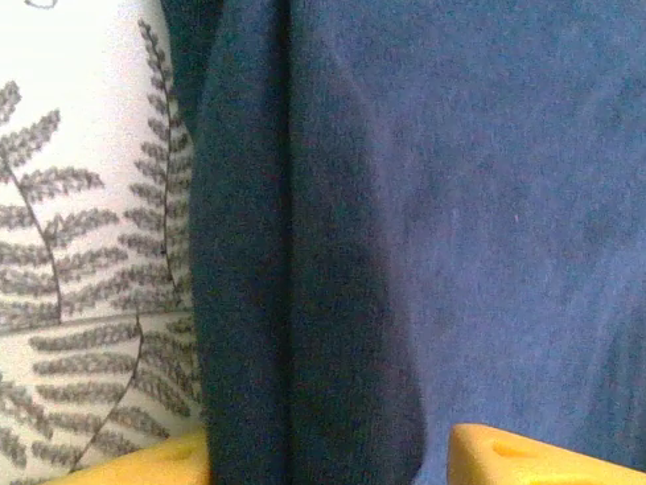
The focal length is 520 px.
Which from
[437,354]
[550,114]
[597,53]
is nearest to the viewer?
[437,354]

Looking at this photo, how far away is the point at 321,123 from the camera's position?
8.7 cm

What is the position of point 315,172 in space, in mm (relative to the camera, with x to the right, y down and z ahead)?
(-1, -12, 86)

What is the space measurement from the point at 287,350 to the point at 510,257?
0.326ft

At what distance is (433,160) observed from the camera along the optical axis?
0.134m

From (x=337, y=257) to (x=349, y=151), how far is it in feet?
0.060

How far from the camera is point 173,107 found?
0.089 meters

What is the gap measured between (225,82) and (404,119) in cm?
5.5

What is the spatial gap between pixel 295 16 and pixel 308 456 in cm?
7.4

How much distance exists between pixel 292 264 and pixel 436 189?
0.062 meters

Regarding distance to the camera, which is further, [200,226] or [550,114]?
[550,114]

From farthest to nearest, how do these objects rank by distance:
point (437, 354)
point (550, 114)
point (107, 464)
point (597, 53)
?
1. point (597, 53)
2. point (550, 114)
3. point (437, 354)
4. point (107, 464)

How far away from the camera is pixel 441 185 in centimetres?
13.6

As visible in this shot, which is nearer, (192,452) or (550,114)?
(192,452)

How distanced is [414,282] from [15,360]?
0.086 metres

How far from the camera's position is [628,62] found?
8.37 inches

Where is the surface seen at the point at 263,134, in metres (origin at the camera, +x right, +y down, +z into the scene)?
(-0.010, -0.018, 0.085)

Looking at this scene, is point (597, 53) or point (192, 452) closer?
point (192, 452)

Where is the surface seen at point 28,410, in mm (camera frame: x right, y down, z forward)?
(-43, 25, 75)

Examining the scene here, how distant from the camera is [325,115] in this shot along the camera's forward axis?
3.43 inches

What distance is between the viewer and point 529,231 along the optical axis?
0.544 feet

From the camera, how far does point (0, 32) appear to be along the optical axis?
0.072m

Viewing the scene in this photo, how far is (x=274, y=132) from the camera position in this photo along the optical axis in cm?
8.6
